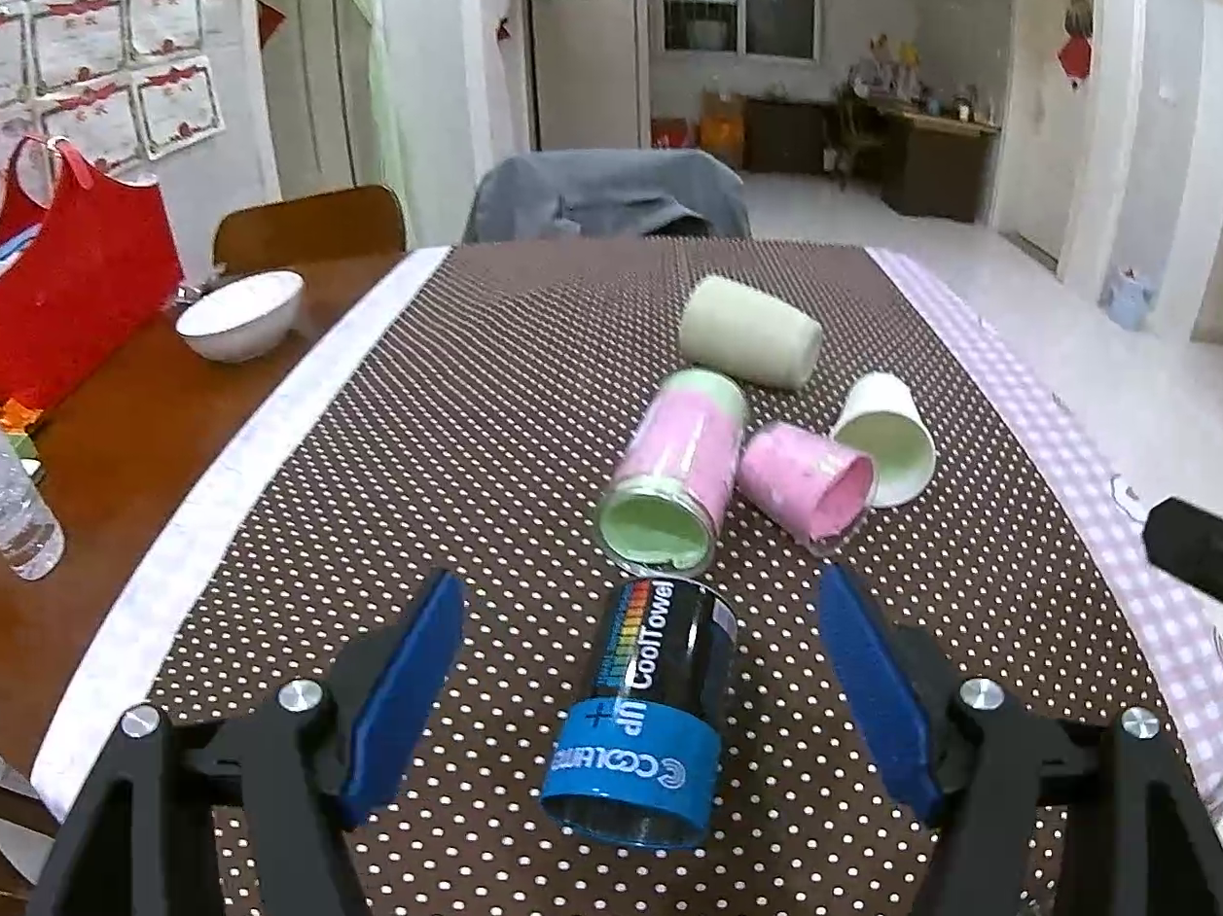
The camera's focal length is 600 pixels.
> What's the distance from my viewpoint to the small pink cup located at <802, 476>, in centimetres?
32.7 cm
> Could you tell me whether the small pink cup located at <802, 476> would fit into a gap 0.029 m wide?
no
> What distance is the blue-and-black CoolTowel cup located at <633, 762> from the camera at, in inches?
7.4 in
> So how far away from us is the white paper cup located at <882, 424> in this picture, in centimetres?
36.1 cm
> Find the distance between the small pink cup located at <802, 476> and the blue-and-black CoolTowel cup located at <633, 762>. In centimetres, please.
19.0 cm
